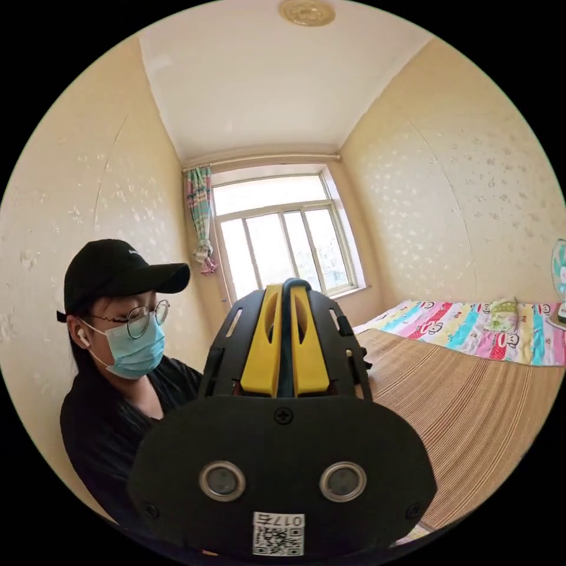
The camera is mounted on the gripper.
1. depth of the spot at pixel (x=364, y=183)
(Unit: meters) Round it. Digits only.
2.0
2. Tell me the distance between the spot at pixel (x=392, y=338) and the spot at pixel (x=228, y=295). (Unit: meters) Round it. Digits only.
1.9
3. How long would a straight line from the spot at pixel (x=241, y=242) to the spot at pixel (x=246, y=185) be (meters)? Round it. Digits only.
1.0
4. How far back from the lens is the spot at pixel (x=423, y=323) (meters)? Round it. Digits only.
1.2
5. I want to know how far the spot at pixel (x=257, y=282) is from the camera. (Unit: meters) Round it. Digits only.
2.2
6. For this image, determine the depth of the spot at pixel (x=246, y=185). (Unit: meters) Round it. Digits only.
2.3
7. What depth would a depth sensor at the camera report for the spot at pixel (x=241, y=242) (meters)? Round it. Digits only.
2.2
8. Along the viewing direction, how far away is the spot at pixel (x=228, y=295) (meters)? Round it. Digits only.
2.1
